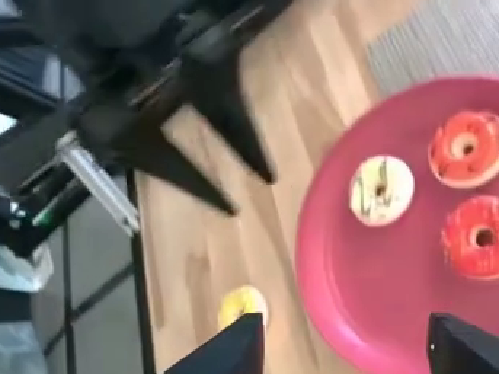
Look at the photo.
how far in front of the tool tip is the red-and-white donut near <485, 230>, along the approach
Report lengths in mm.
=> 167 mm
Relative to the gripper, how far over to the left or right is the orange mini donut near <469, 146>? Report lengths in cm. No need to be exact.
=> 9 cm right
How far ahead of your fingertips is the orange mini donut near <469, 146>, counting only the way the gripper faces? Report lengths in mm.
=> 205 mm
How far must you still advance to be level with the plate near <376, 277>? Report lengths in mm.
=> 208 mm
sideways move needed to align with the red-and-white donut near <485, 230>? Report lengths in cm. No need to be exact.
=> 9 cm right
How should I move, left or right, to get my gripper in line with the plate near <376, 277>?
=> Right
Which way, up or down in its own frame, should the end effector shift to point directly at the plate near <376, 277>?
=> Down
